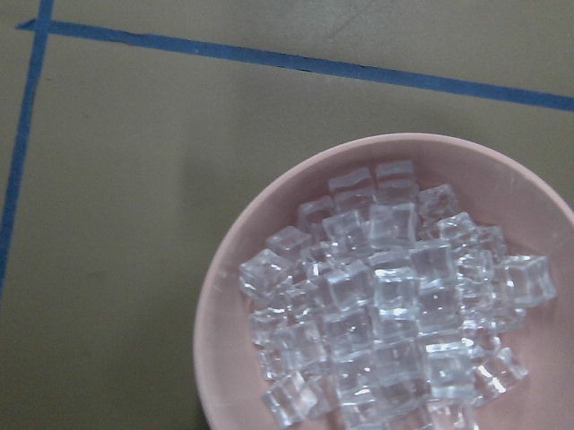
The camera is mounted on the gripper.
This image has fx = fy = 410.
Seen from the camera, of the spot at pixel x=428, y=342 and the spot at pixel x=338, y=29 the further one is the spot at pixel x=338, y=29.
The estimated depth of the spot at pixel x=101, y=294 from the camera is 12 in.
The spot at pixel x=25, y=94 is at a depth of 12 in.
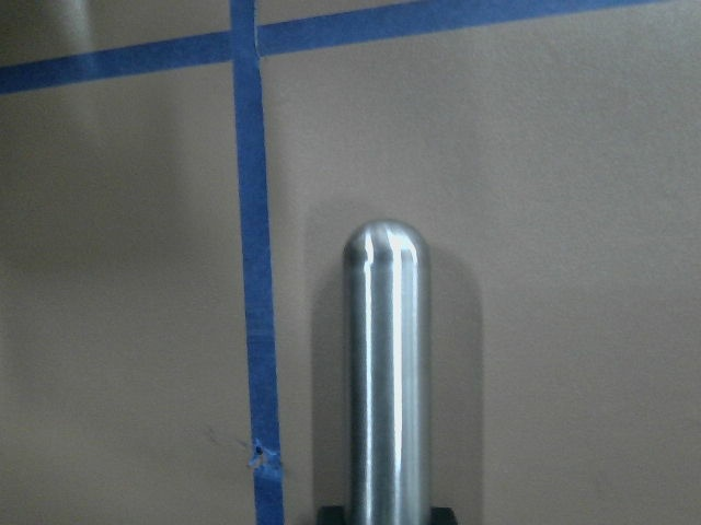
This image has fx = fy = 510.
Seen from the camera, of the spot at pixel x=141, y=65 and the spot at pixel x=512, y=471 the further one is the spot at pixel x=141, y=65.
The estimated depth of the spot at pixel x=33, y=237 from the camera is 7 in.
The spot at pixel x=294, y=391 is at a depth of 6 in.
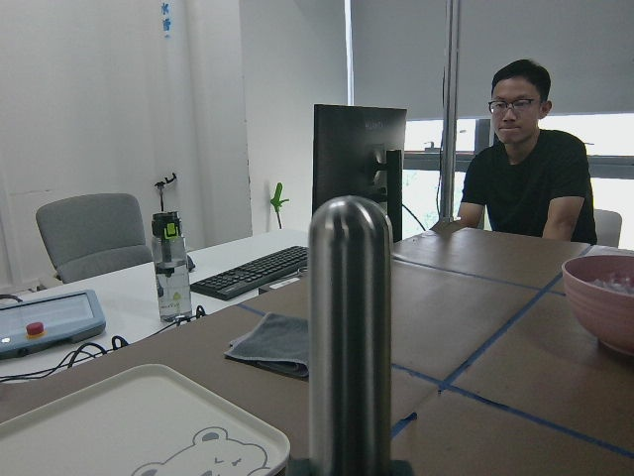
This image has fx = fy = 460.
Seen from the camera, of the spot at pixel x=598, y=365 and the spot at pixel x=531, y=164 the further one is the spot at pixel x=531, y=164.
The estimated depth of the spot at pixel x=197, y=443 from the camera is 18 in.
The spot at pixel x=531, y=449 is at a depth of 17 in.
